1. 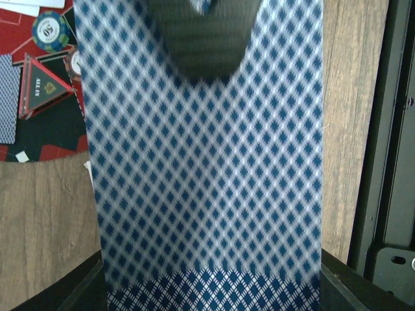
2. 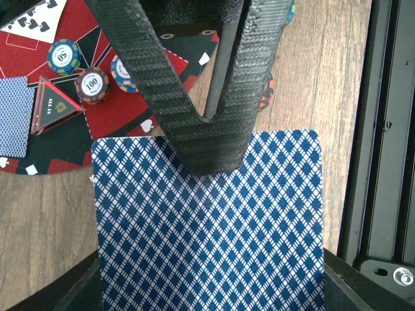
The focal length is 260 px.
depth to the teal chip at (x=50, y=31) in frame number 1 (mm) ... 260
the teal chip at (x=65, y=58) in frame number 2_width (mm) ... 42
